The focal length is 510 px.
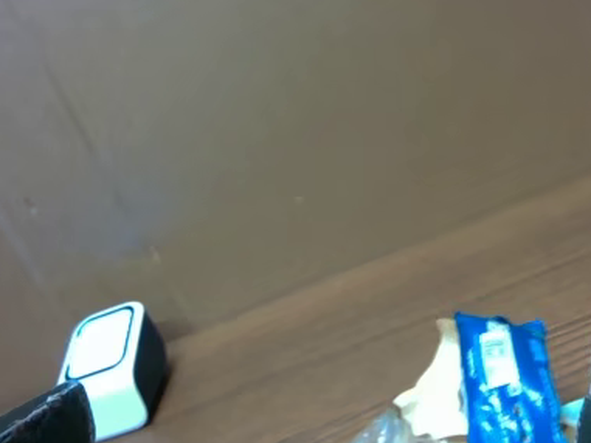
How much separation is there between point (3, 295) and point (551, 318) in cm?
63.5

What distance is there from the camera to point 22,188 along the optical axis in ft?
2.034

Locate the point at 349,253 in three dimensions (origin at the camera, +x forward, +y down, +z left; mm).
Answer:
(656, 42, -72)

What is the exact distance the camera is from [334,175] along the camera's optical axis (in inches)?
24.64

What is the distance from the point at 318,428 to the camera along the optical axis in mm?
416

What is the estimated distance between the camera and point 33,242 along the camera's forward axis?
64.0cm

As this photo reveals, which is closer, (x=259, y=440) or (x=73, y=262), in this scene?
(x=259, y=440)

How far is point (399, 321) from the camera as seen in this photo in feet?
1.662

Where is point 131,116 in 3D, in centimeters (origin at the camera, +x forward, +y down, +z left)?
(59.9, -12.2, 19.0)

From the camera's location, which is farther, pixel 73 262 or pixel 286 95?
pixel 73 262

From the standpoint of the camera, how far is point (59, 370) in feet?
2.265

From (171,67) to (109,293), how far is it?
296mm

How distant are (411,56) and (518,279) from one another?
286 millimetres

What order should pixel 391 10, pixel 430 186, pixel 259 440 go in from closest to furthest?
pixel 259 440 < pixel 391 10 < pixel 430 186

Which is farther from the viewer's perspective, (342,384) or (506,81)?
(506,81)

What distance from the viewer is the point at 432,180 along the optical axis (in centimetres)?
63.2

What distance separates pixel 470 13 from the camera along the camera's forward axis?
0.575 metres

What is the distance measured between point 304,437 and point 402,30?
1.476 ft

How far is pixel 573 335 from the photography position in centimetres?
39.0

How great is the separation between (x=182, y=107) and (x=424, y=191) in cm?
31.3

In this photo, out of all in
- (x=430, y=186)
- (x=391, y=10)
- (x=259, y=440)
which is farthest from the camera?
(x=430, y=186)

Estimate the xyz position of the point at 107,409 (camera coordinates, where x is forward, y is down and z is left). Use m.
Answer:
(0.513, 0.188, 0.186)

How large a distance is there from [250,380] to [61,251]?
0.301 metres
